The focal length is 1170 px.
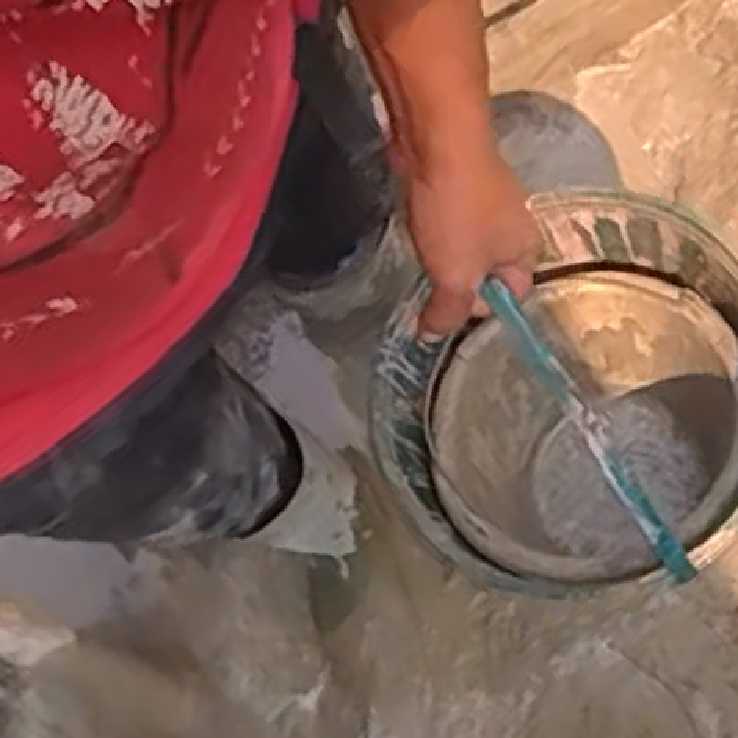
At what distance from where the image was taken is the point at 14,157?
0.35 m

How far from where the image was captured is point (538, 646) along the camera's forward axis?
1.30 m

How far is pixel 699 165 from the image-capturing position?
55.00 inches

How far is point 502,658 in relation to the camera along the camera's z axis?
1.30 metres

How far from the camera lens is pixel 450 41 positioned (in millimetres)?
534

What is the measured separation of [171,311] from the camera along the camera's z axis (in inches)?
19.92

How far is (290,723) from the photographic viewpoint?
1.32 metres

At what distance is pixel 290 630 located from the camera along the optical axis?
1.33 metres

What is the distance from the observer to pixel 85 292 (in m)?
0.43
